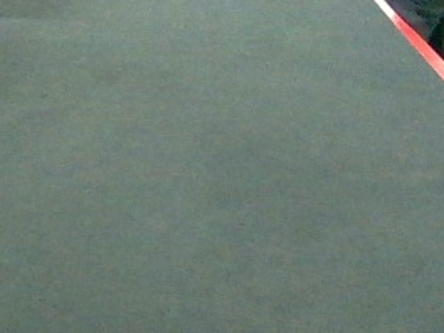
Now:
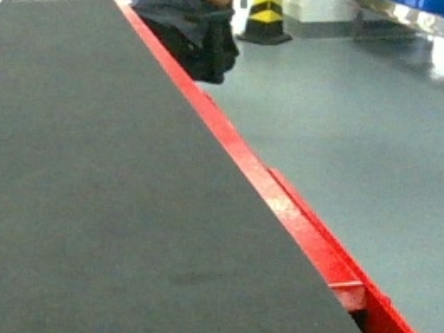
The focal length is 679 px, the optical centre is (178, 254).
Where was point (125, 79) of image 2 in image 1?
[404, 100]
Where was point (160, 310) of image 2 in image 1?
out of view
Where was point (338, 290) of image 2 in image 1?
out of view
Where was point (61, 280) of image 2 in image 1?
out of view
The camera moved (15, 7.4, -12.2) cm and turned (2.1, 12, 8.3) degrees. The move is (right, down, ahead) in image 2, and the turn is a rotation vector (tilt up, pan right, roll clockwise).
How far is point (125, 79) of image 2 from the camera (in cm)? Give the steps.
In image 1: (404, 100)
Lens distortion: small
With the camera's turn undone = (404, 100) rotated by (-2.1, -12, -8.3) degrees = (232, 112)
Shift in x = 232 - 125 = 107 px
Pixels from centre = 232 - 178 = 54 px
Depth = (focal length × move right - pixels from centre × move ahead) / shift = (679 × 15 - 54 × (-12.2)) / 107 = (10185 - (-658.8)) / 107 = 10843.8 / 107 = 101.3 cm
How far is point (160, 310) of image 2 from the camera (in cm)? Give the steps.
In image 1: out of view, so can't triangulate
Estimated depth ≈ 50.3 cm
